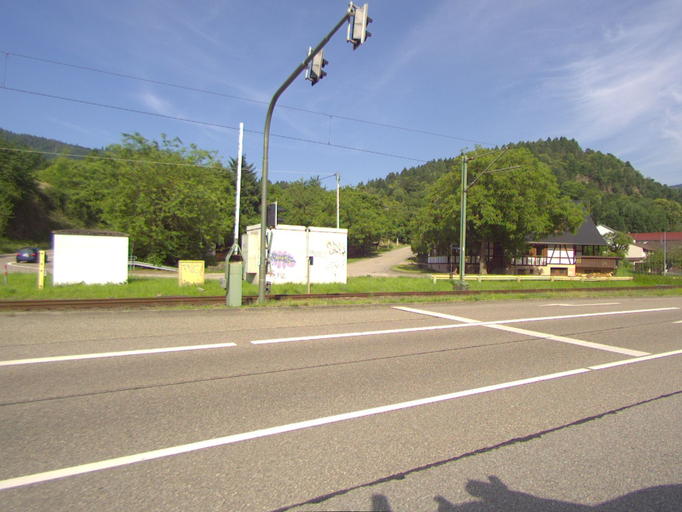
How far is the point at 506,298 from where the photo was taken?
15821 mm

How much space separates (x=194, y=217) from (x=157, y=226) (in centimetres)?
376

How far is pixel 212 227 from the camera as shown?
43.3 metres

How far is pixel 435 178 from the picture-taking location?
4527 centimetres

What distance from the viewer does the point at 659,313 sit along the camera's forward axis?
484 inches

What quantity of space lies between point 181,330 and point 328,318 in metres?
3.27

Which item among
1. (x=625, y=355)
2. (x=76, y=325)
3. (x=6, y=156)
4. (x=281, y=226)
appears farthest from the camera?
(x=6, y=156)

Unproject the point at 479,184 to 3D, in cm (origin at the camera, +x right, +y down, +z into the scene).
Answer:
(1186, -587, 3554)

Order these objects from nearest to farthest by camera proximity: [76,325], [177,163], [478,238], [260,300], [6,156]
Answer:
[76,325] → [260,300] → [177,163] → [478,238] → [6,156]

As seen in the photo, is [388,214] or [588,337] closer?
[588,337]

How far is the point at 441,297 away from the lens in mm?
14514

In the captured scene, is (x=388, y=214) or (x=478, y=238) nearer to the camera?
(x=478, y=238)

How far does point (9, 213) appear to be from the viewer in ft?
206

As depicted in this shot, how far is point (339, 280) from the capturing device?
2286 centimetres

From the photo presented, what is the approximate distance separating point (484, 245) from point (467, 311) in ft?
127

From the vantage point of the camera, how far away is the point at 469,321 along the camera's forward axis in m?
9.82

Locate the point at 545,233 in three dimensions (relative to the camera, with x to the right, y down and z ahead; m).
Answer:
(21.44, -2.24, 43.57)

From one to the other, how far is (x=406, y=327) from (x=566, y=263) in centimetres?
4691

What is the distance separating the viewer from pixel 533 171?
37155 mm

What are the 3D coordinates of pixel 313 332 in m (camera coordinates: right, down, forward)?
(-0.52, 1.38, 7.93)

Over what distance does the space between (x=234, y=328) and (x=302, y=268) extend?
46.7 feet

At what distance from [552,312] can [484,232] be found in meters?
30.7

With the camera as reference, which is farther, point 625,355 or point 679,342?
point 679,342
